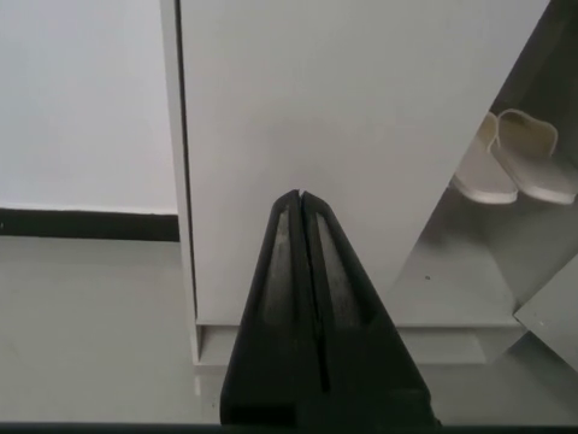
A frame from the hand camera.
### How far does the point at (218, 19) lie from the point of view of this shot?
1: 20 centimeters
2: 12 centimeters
1: 20 centimeters

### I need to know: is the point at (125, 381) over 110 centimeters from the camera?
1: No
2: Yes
1: No

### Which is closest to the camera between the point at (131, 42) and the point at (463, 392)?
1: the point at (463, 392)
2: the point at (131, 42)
2: the point at (131, 42)

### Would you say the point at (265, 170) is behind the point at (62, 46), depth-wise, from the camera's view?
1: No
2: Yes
1: No

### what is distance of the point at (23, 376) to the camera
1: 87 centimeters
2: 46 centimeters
2: 46 centimeters

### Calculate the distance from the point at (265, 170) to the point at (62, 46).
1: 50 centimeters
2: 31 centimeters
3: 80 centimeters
2: 31 centimeters

